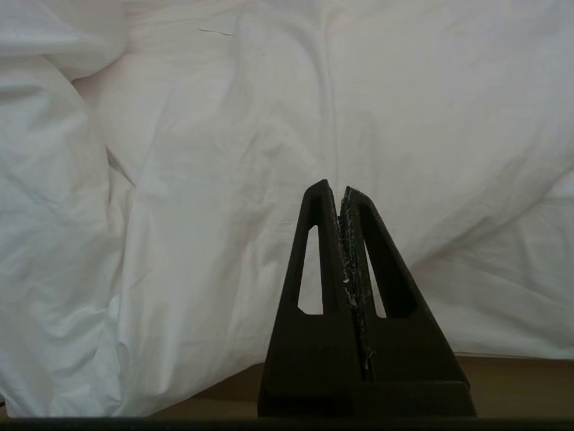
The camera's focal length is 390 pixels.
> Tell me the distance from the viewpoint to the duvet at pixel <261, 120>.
34.7 centimeters
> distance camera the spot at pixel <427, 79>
34.1 centimeters
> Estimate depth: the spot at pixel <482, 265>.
38.1 centimeters
